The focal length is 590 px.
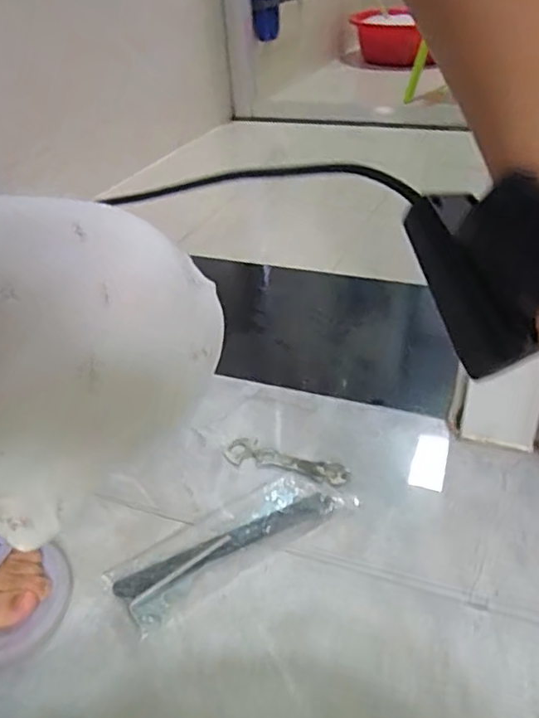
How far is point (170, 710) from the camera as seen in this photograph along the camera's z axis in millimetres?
417

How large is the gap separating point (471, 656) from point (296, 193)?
0.984 meters

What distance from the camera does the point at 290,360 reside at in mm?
1001

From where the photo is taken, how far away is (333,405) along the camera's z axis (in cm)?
67.7

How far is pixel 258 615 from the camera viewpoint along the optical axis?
466 mm

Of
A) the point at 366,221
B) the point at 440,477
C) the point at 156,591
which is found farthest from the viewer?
the point at 366,221

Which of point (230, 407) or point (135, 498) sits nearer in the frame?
point (135, 498)

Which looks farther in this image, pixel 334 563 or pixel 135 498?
pixel 135 498

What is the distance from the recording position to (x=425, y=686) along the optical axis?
1.355ft

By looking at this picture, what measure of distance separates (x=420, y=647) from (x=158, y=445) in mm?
327

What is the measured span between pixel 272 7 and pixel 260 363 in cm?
184.4

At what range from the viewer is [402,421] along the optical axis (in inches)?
25.27

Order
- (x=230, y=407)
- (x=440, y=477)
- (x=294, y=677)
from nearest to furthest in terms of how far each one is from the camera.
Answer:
(x=294, y=677)
(x=440, y=477)
(x=230, y=407)

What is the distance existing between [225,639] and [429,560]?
0.178 meters

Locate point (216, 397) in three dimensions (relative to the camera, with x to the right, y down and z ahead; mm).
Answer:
(-62, 46, 701)

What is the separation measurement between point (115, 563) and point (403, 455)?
29.1 centimetres

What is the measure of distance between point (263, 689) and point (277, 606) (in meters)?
0.062

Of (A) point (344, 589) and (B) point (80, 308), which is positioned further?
(A) point (344, 589)

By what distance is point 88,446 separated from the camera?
269 millimetres

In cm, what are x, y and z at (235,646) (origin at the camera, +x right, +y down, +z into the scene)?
(-2.5, 21.8, 44.9)

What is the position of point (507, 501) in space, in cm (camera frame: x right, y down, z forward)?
(21.7, 12.9, 53.3)

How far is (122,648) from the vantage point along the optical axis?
1.483ft

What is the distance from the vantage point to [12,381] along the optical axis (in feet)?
0.842
